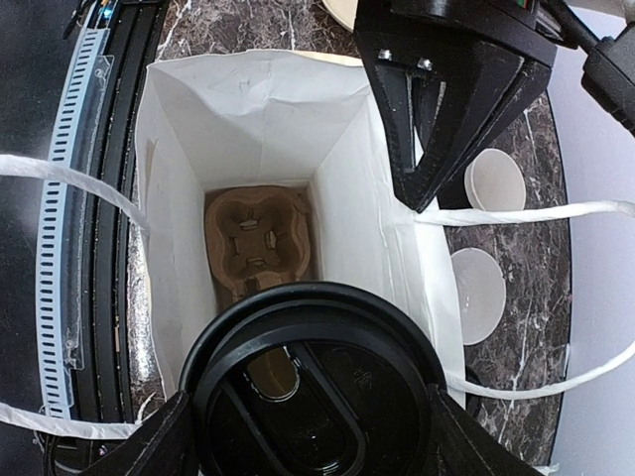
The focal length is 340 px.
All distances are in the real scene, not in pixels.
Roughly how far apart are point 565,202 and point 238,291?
58.7 centimetres

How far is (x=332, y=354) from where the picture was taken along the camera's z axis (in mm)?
92

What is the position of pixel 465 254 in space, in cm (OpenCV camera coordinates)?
(19.1, 1.9, 38.2)

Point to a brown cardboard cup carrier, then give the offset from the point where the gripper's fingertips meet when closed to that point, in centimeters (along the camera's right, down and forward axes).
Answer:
(259,239), offset (-5.3, -5.1, 27.2)

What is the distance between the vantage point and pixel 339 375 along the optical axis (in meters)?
0.09

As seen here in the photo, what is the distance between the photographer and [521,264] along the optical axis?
1.530 ft

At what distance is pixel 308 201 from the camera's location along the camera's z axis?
0.35 metres

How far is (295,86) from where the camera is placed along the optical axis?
18.4 cm

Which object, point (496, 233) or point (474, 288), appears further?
point (496, 233)

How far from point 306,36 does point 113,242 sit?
1.235 ft

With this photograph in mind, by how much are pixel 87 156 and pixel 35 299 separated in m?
0.19

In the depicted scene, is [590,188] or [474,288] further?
[590,188]

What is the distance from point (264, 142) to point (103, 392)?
1.123 feet

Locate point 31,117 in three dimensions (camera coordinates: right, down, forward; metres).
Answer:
(-0.374, -0.164, 0.333)

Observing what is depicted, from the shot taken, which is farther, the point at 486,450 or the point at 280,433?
the point at 280,433

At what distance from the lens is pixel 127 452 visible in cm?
5.8

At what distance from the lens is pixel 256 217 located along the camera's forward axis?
1.184 ft

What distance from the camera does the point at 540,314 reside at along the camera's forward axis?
468 millimetres
